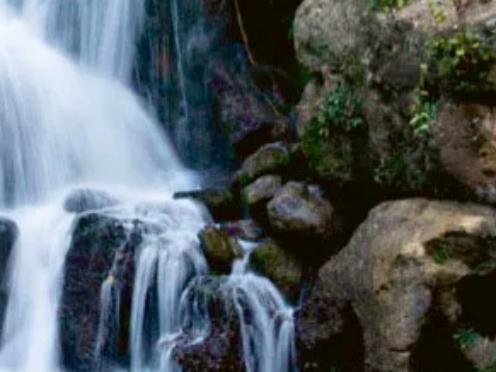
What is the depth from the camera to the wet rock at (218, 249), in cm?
802.3
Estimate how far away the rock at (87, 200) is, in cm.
910.9
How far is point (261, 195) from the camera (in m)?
8.38
